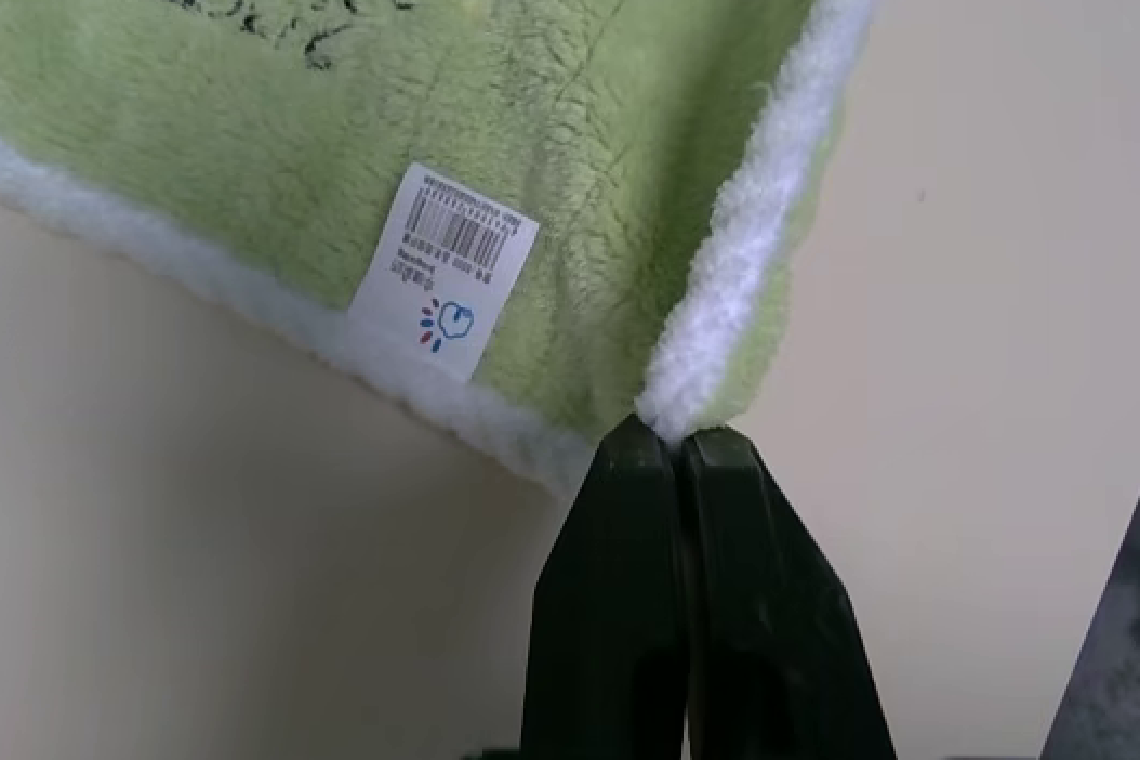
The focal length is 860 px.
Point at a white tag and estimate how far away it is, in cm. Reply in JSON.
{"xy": [446, 265], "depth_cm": 15.3}
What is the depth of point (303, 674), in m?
0.170
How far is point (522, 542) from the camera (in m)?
0.175
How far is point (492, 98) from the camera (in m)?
0.150
